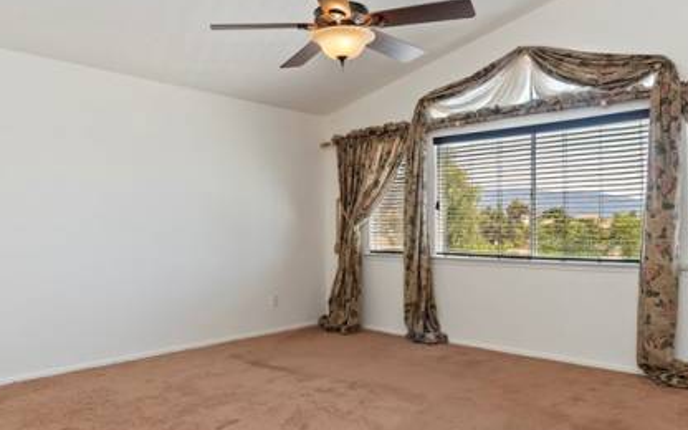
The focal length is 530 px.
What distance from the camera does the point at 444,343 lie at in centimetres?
511

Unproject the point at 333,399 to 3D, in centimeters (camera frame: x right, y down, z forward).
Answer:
(-8, 124, 347)

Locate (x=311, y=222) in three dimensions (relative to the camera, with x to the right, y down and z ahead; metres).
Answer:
(-0.40, 0.10, 6.18)

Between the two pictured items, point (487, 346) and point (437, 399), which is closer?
point (437, 399)

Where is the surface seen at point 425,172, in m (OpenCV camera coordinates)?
(0.80, -0.41, 5.35)

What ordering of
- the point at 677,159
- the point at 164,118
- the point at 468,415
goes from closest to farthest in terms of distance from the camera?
the point at 468,415 < the point at 677,159 < the point at 164,118

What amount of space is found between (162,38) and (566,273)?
146 inches

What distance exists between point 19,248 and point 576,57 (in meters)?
4.57

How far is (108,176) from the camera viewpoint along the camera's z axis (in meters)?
4.38

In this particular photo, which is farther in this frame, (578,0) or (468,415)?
(578,0)

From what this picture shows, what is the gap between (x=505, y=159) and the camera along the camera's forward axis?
16.3ft

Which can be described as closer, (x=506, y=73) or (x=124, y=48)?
(x=124, y=48)

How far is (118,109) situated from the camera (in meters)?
4.47

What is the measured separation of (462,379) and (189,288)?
261cm

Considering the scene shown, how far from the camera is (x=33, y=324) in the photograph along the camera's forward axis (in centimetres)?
391

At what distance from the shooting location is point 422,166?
17.4 ft

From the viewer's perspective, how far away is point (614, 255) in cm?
433

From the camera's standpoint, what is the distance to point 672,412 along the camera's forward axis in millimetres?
3242

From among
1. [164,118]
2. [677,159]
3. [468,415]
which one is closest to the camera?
[468,415]

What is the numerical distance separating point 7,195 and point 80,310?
105cm

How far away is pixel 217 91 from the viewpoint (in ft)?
17.0

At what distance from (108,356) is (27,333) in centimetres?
68

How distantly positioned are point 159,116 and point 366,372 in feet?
9.53
